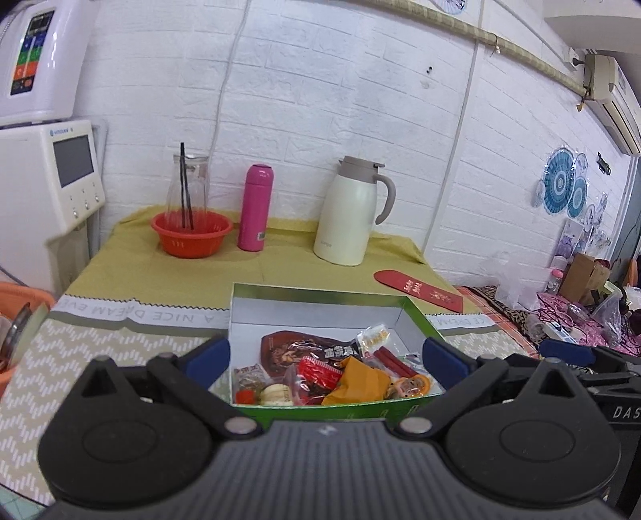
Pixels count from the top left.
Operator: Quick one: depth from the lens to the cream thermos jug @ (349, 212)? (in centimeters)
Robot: 69.1 centimeters
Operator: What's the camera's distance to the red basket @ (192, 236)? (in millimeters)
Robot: 530 millimeters
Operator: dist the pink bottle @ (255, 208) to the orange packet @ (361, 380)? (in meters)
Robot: 0.472 meters
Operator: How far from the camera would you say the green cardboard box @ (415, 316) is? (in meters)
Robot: 0.453 meters
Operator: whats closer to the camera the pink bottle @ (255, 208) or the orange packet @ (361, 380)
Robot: the orange packet
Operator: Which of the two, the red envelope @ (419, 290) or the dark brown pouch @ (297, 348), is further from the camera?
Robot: the red envelope
